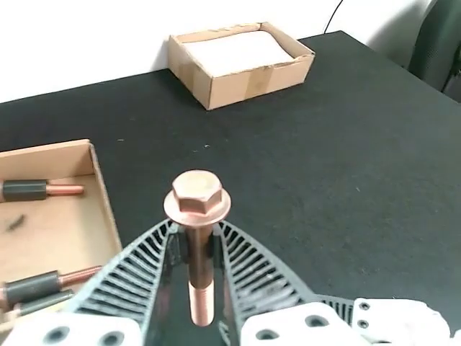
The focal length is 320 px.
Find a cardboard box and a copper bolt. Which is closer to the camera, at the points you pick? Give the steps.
Cardboard box: at (218, 91), depth ≈ 42.8 cm
Copper bolt: at (197, 203), depth ≈ 10.7 cm
Comparison: 10.7 < 42.8
Closer to the camera: copper bolt
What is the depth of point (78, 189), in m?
0.314
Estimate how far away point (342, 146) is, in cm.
43.6
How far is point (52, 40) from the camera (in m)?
0.374
